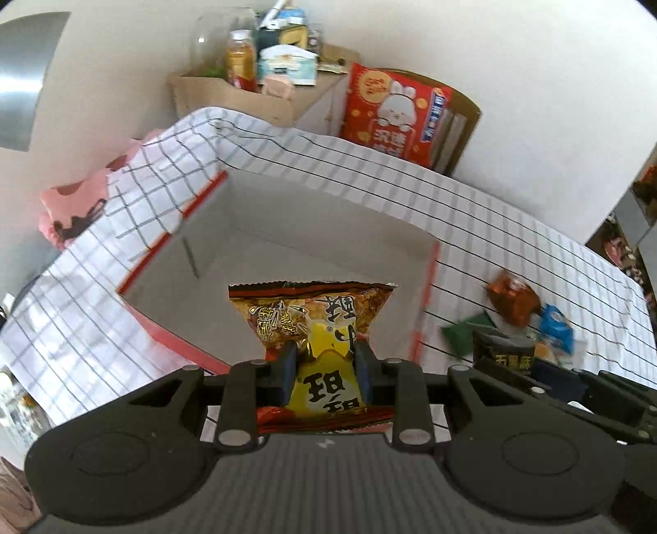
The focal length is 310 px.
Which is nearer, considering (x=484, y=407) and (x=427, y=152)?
(x=484, y=407)

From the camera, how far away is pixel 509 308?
0.377m

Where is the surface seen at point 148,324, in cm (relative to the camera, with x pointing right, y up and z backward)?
(-18.0, -5.1, -27.1)

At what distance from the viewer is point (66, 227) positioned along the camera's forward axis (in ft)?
1.254

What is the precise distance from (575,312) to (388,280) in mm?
378

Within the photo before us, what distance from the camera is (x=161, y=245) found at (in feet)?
0.942

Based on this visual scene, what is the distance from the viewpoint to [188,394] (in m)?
0.077

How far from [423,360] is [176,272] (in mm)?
317

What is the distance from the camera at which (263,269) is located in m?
0.406

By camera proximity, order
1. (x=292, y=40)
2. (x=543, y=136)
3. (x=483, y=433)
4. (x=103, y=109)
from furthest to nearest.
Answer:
(x=543, y=136) → (x=292, y=40) → (x=103, y=109) → (x=483, y=433)

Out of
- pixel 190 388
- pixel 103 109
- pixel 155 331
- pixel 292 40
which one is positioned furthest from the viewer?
pixel 292 40

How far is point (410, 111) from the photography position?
2.995 ft

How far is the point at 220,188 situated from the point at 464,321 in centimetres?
36.3

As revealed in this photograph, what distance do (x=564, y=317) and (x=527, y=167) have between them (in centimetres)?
93.7

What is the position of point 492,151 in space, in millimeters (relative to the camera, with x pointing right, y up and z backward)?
(665, 490, -1033)

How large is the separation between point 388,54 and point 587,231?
3.965ft

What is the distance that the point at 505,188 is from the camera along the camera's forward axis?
3.698 feet

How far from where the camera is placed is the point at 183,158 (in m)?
0.487

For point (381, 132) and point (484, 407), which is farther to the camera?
point (381, 132)

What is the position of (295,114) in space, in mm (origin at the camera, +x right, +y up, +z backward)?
(-69, 353, -616)

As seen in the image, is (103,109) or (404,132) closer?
(103,109)

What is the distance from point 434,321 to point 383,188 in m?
0.265

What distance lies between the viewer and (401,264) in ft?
1.237
